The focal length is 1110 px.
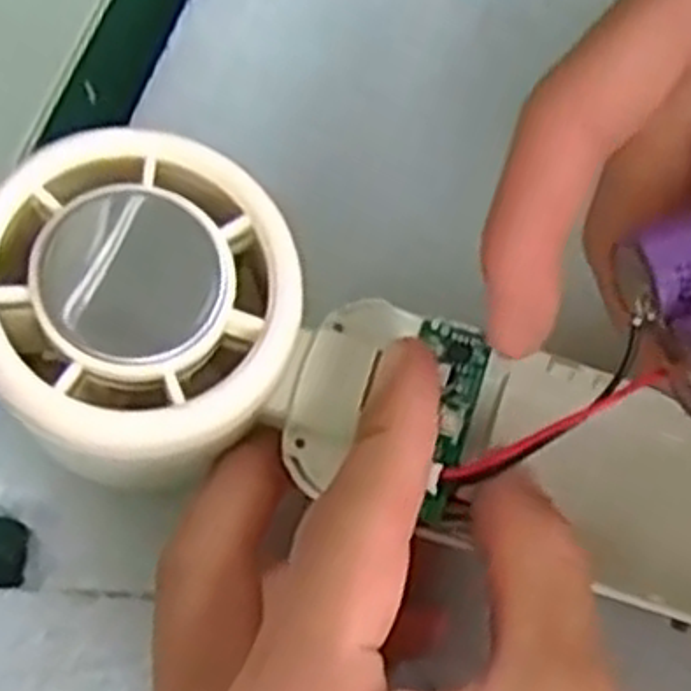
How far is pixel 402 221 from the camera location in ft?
0.827

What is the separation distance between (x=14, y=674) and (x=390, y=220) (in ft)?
0.409

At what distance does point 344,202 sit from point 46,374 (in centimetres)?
9.2

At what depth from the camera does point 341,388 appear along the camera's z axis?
208 mm

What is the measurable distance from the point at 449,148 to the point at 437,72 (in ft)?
0.059

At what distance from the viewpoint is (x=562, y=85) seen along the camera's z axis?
0.600 ft

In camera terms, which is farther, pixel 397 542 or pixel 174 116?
pixel 174 116

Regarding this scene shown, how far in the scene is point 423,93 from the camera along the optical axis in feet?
0.837

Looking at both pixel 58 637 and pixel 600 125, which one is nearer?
pixel 600 125

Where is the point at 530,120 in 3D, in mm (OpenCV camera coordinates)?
(31, -37, 184)

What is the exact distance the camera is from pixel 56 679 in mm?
222

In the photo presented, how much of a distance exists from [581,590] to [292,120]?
0.129 m

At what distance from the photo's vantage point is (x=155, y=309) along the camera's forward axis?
0.211m

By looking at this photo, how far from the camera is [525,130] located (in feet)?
0.606

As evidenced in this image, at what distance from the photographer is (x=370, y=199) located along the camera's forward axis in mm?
253

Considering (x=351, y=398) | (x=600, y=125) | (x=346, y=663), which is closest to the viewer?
(x=346, y=663)

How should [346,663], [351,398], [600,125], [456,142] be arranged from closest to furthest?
[346,663] → [600,125] → [351,398] → [456,142]

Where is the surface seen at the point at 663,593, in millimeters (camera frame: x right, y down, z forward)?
(65, 50, 219)

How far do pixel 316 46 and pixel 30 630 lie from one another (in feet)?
0.467

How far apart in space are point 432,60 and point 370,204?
36 millimetres

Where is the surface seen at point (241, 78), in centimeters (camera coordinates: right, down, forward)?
(-2.3, -6.1, 25.8)

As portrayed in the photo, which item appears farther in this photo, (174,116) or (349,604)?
(174,116)

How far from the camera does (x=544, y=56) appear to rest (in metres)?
0.255
